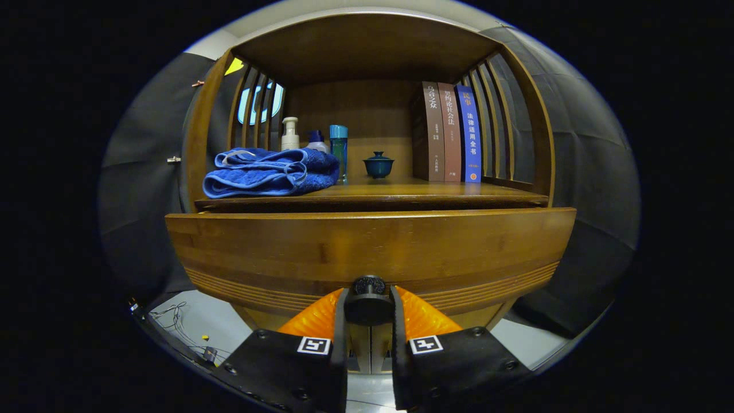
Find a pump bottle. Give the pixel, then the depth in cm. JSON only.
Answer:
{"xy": [290, 135], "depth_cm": 37.2}

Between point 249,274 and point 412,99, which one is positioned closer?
point 249,274

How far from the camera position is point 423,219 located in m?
0.14

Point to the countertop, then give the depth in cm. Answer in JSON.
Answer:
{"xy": [401, 192], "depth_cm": 20.1}

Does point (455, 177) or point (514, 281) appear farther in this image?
point (455, 177)

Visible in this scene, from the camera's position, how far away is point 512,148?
0.26m

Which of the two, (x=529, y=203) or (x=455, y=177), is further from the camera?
(x=455, y=177)

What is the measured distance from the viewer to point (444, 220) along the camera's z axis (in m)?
0.14

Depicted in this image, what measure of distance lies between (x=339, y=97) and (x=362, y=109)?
85 mm

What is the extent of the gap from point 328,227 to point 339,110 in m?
0.48

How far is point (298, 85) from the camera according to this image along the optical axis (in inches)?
16.65

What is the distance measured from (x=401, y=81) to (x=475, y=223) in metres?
0.56

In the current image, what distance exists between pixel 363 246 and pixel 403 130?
459 mm

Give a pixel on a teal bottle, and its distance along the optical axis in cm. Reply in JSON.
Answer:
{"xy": [338, 146], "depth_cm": 37.7}

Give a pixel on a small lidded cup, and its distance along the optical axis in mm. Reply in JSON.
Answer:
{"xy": [378, 164], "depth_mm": 400}

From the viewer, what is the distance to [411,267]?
0.15 m

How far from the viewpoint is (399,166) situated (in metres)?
0.52

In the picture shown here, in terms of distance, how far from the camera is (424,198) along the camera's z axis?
0.18 m

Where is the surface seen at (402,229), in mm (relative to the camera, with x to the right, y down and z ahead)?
(25, 14, 146)

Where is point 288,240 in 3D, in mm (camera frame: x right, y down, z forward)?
(-71, 25, 148)

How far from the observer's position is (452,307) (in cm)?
16.4

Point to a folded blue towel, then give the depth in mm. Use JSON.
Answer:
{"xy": [269, 171], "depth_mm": 195}
